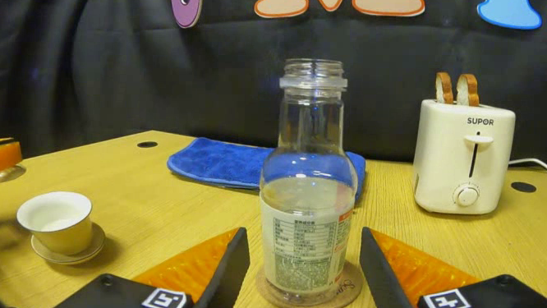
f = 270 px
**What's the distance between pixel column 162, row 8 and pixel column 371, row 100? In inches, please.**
About 28.8 in, straight-line.

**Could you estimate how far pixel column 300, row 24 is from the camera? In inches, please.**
20.7 in.

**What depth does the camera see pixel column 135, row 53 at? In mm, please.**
I'd estimate 798 mm.

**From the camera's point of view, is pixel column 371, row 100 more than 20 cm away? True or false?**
True.

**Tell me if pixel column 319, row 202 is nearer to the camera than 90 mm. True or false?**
False.

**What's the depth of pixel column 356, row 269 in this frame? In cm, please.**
Depth: 22.6 cm.

